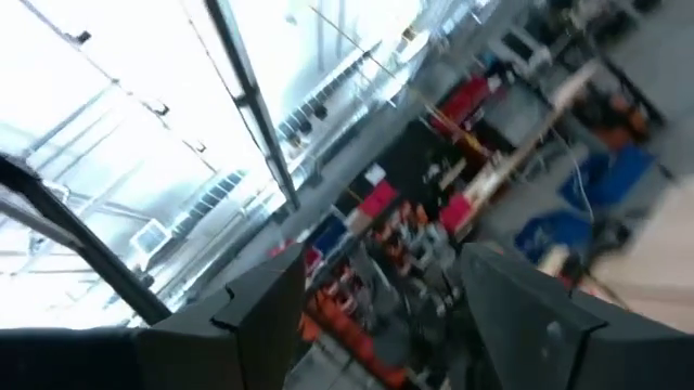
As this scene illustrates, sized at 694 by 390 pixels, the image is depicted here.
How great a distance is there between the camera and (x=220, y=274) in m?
5.082

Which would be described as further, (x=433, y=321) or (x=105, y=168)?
(x=105, y=168)

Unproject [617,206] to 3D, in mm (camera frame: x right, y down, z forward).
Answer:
(1902, 66, 2447)

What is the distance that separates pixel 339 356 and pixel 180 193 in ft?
8.009

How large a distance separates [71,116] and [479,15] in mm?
5030

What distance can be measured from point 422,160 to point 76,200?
12.990ft

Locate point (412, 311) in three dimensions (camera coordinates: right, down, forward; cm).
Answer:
(9.8, 17.4, 53.2)

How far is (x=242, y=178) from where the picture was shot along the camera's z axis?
4.204 m

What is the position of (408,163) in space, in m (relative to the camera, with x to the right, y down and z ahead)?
(0.853, -0.485, 5.003)

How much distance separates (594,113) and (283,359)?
11.649 feet

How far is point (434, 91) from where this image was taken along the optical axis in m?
5.042

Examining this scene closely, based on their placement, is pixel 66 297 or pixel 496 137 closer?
pixel 496 137

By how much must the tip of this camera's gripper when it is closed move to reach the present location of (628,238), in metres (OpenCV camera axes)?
(0.585, 0.071, 0.628)

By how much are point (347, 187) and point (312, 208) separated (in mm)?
581

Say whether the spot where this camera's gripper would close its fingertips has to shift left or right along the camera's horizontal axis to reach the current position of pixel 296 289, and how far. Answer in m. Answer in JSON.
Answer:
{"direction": "left", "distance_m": 0.024}

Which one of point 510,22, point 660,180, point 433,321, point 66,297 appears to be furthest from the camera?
point 510,22

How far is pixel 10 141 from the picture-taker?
6.821 feet

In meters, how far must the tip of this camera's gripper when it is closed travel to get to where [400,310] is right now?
0.464

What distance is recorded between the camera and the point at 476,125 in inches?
100.69

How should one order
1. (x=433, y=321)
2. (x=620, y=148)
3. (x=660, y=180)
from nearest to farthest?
(x=433, y=321), (x=660, y=180), (x=620, y=148)

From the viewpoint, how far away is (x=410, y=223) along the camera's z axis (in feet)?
7.810

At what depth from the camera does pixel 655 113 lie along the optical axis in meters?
2.798

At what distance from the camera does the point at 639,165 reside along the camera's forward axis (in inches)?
98.84

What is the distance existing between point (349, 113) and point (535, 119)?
2762mm

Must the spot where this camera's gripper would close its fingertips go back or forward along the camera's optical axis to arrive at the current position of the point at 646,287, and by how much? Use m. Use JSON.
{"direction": "forward", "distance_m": 0.289}

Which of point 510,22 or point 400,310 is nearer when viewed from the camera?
point 400,310

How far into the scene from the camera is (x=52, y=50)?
185.6cm
